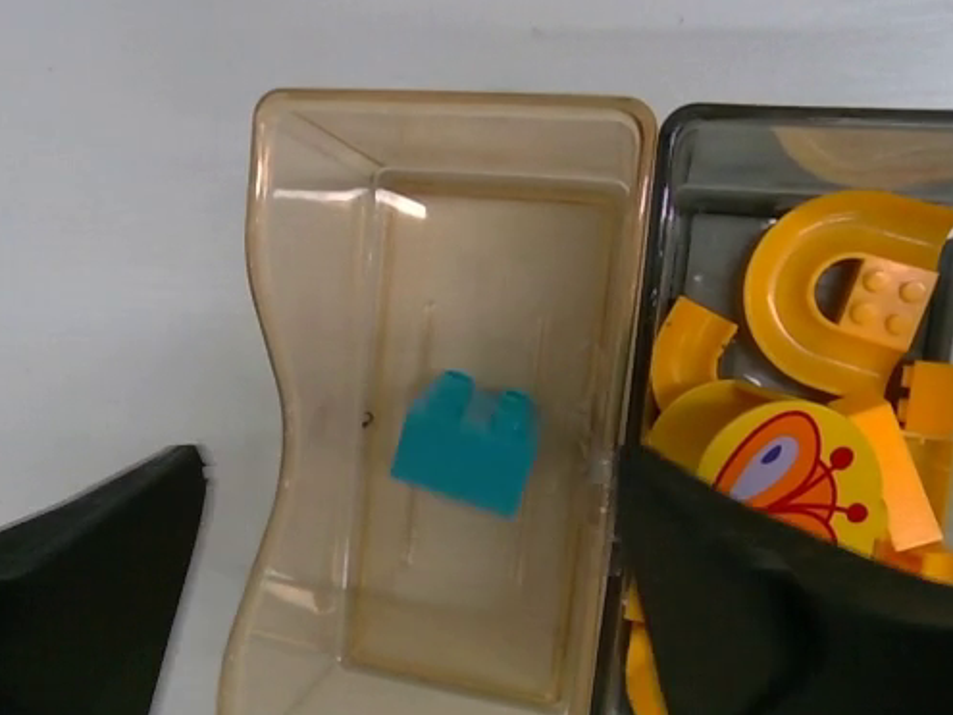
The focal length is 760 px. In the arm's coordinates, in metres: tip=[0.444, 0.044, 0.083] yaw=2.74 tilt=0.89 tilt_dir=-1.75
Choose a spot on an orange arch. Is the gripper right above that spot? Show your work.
Orange arch: at (807, 280)
Going straight down, the gripper lands at: (454, 439)
Gap right in the image ≈ 0.084 m
Gap up in the image ≈ 0.039 m
Image right, in the arm's axes = (cos(yaw), sin(yaw)) = (cos(2.74), sin(2.74)) = (-0.920, 0.391)
Image up, in the arm's axes = (-sin(yaw), cos(yaw)) = (-0.391, -0.920)
Move = gap right × image right + gap up × image up = 0.084 × (-0.920, 0.391) + 0.039 × (-0.391, -0.920) = (-0.093, -0.003) m
Target = tip + move = (0.444, 0.044) + (-0.093, -0.003) = (0.351, 0.041) m
Length of the move = √((-0.093)² + (-0.003)²) = 0.093 m
Lined up (within 0.02 m)? 0.093 ≥ 0.02, so no
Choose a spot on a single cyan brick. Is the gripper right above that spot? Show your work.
Single cyan brick: at (464, 442)
Going straight down, the gripper lands at: (454, 439)
Gap right in the image ≈ 0.003 m
Gap up in the image ≈ -0.001 m
Image right, in the arm's axes = (cos(yaw), sin(yaw)) = (cos(2.74), sin(2.74)) = (-0.920, 0.391)
Image up, in the arm's axes = (-sin(yaw), cos(yaw)) = (-0.391, -0.920)
Move = gap right × image right + gap up × image up = 0.003 × (-0.920, 0.391) + (-0.001) × (-0.391, -0.920) = (-0.002, 0.002) m
Target = tip + move = (0.444, 0.044) + (-0.002, 0.002) = (0.442, 0.046) m
Length of the move = √((-0.002)² + 0.002²) = 0.003 m
Lined up (within 0.02 m)? 0.003 < 0.02, so yes
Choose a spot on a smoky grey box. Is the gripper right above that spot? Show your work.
Smoky grey box: at (815, 122)
Going straight down, the gripper lands at: (454, 439)
Gap right in the image ≈ 0.074 m
Gap up in the image ≈ 0.060 m
Image right, in the arm's axes = (cos(yaw), sin(yaw)) = (cos(2.74), sin(2.74)) = (-0.920, 0.391)
Image up, in the arm's axes = (-sin(yaw), cos(yaw)) = (-0.391, -0.920)
Move = gap right × image right + gap up × image up = 0.074 × (-0.920, 0.391) + 0.060 × (-0.391, -0.920) = (-0.092, -0.026) m
Target = tip + move = (0.444, 0.044) + (-0.092, -0.026) = (0.352, 0.018) m
Length of the move = √((-0.092)² + (-0.026)²) = 0.096 m
Lined up (within 0.02 m)? 0.096 ≥ 0.02, so no
